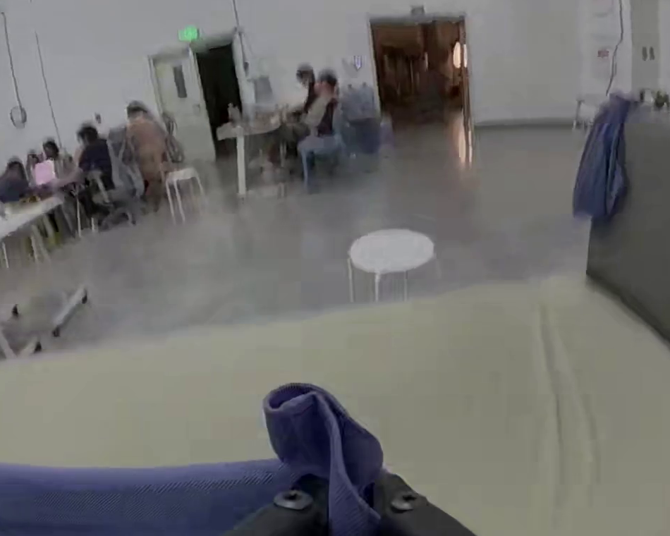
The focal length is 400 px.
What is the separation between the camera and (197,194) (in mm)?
4792

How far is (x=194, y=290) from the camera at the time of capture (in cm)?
244.1

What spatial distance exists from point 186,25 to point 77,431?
6549mm

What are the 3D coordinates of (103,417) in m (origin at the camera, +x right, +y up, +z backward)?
(-0.540, -0.334, -0.784)

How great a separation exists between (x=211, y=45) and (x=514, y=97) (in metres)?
5.258

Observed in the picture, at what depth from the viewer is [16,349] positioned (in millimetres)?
2075

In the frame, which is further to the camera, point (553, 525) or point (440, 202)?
point (440, 202)

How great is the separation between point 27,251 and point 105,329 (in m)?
2.859

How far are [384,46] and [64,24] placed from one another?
5.442 metres

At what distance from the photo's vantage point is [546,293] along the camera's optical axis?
0.991m

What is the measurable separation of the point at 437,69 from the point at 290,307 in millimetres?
5867

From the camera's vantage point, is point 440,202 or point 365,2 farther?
point 365,2

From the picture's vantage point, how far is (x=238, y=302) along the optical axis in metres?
2.216

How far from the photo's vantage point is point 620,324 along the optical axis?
0.820m

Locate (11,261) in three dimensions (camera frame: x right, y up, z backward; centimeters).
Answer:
(-386.6, 17.4, -380.0)

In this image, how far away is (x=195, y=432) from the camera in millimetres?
725

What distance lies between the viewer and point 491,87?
6345 mm

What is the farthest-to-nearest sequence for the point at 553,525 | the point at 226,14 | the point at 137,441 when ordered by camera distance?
the point at 226,14, the point at 137,441, the point at 553,525

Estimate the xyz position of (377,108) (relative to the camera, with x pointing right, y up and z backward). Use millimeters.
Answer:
(660, 2535, -6057)

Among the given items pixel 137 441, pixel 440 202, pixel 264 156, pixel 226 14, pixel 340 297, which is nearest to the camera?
pixel 137 441

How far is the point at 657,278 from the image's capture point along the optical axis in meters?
0.729

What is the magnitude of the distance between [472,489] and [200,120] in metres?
6.741

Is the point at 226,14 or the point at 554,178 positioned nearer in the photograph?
the point at 554,178
